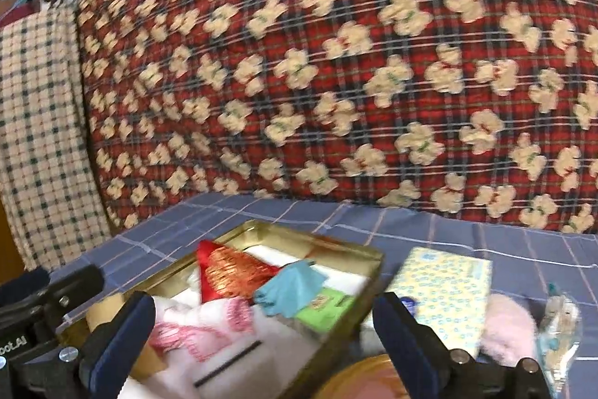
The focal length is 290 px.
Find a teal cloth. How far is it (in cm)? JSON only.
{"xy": [289, 287], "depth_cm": 24.4}
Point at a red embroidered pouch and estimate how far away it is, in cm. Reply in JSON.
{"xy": [231, 270], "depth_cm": 27.5}
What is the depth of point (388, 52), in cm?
34.6
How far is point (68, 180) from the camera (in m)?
0.828
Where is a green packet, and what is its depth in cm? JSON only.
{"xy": [324, 305], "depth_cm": 23.6}
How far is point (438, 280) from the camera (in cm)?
20.8
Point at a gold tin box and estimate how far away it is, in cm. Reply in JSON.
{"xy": [357, 252], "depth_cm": 29.3}
